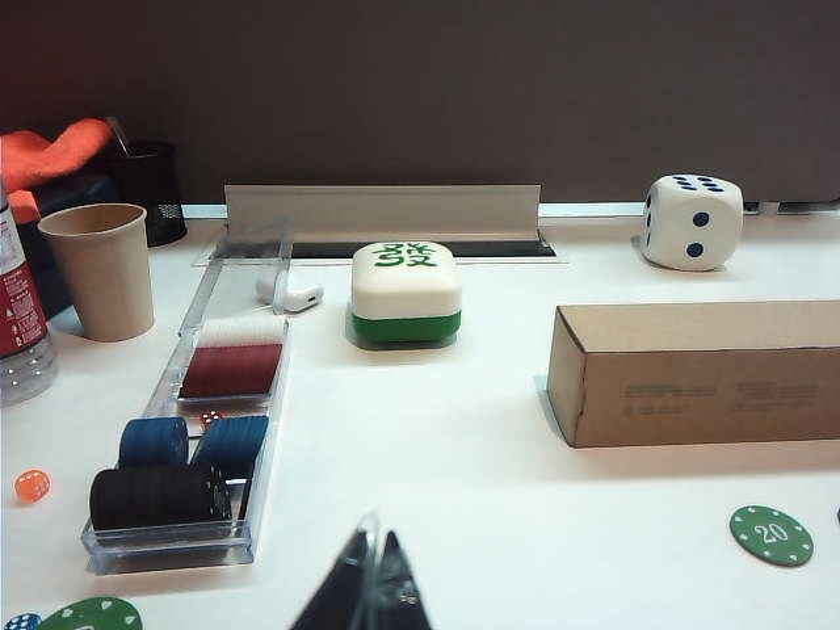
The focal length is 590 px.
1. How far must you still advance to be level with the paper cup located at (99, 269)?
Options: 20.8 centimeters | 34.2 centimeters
34.2 centimeters
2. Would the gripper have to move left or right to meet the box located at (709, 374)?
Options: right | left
right
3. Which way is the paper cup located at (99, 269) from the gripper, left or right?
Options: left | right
left
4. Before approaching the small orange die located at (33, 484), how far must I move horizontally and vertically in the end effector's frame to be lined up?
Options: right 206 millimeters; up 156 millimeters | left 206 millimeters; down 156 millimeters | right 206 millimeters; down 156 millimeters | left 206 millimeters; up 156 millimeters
left 206 millimeters; down 156 millimeters
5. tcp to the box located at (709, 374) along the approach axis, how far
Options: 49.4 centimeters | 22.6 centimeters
22.6 centimeters
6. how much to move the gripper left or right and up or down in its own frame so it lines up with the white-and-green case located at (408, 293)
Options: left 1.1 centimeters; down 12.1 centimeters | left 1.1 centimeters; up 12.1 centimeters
left 1.1 centimeters; down 12.1 centimeters
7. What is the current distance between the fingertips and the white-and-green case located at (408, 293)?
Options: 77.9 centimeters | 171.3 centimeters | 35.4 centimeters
35.4 centimeters
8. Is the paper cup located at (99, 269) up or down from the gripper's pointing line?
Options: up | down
down
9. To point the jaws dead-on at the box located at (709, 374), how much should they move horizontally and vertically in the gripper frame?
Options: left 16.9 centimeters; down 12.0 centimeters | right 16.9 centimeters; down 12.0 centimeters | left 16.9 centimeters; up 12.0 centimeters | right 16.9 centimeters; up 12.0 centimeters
right 16.9 centimeters; down 12.0 centimeters
